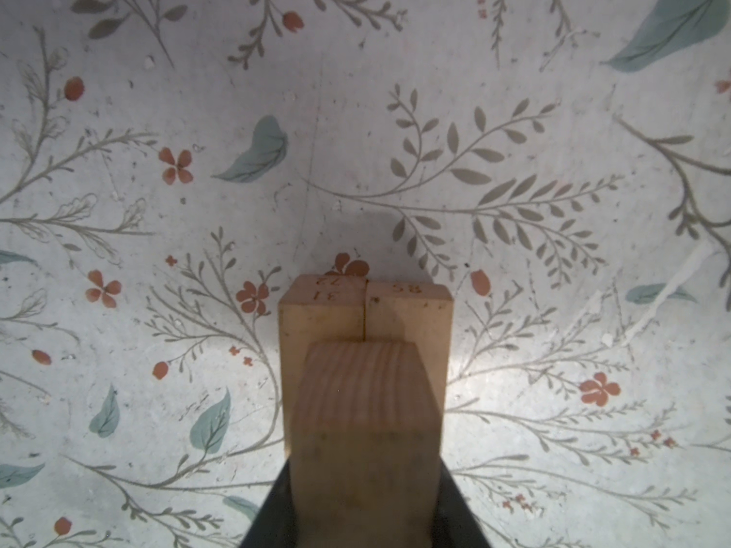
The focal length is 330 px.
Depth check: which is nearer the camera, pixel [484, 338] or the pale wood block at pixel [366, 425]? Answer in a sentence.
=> Between pixel [484, 338] and the pale wood block at pixel [366, 425], the one closer to the camera is the pale wood block at pixel [366, 425].
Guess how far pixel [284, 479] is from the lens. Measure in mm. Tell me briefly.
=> Pixel [284, 479] lies at roughly 77 mm from the camera.
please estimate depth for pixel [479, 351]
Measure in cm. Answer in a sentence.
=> Seen from the camera, pixel [479, 351] lies at a depth of 12.5 cm.
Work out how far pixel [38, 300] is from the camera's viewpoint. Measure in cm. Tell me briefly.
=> The camera is separated from pixel [38, 300] by 12.6 cm.
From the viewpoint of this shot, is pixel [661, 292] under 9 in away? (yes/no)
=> Yes.
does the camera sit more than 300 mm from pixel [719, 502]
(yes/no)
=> No.
